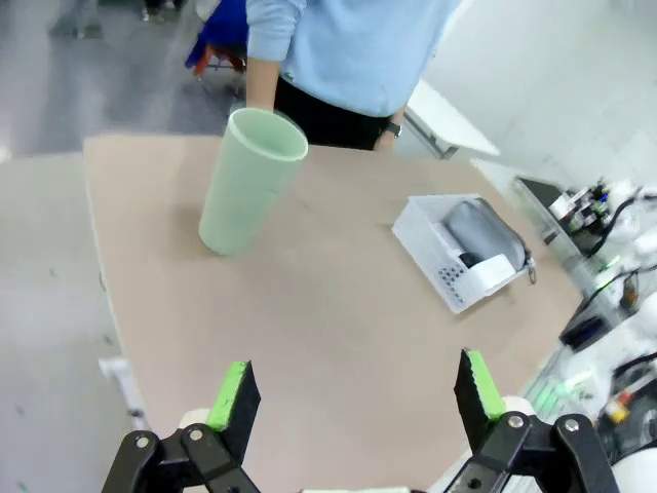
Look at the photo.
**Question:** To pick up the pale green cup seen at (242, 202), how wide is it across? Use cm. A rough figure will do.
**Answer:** 7

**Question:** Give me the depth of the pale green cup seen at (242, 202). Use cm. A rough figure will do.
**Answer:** 38

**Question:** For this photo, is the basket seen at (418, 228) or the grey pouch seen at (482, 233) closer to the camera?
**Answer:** basket

